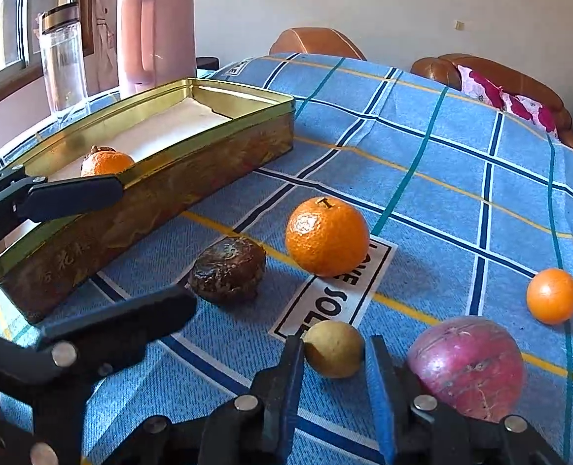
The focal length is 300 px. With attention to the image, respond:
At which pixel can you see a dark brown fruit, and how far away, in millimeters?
(227, 271), 138 millimeters

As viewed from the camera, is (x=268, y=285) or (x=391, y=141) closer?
(x=268, y=285)

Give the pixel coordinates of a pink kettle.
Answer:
(155, 30)

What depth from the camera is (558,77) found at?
2.022m

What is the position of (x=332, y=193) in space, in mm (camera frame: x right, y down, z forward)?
(35, -31, 233)

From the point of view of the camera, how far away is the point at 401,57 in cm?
218.4

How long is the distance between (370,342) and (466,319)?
0.128 ft

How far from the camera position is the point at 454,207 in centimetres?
22.6

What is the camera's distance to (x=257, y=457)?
61 millimetres

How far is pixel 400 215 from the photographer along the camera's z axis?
0.214m

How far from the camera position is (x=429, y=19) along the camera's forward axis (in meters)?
1.925

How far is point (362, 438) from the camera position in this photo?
0.329 ft

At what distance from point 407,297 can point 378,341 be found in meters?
0.061

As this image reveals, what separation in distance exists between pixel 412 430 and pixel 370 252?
0.130 meters

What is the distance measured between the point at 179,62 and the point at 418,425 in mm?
513

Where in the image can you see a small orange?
(552, 296)

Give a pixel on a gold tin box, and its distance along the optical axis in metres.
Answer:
(210, 144), 0.210 metres

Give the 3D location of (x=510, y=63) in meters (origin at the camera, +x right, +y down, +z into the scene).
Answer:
(2.111, -1.814, 2.066)

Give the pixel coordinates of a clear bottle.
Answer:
(62,60)

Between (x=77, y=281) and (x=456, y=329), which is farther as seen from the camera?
(x=77, y=281)

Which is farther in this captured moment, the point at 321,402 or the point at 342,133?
the point at 342,133

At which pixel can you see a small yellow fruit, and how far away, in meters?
[332,349], 0.113 meters

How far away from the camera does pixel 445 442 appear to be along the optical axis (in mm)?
51
